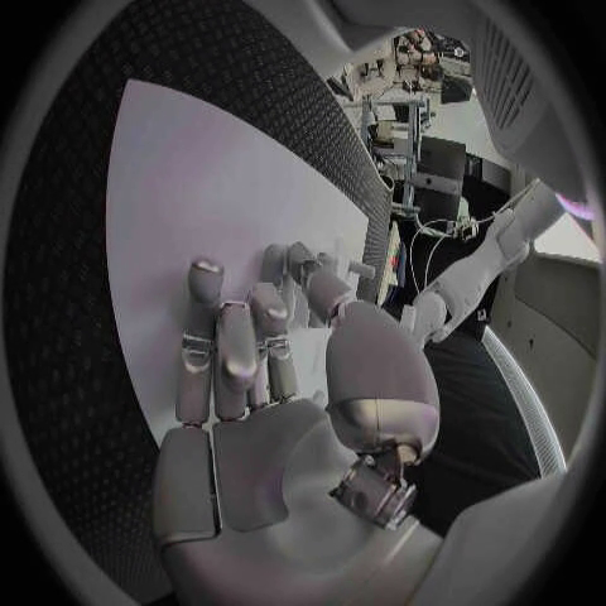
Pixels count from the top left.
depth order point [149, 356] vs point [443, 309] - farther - point [443, 309]
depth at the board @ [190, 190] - 72 millimeters
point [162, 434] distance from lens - 81 millimeters
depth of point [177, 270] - 78 millimeters
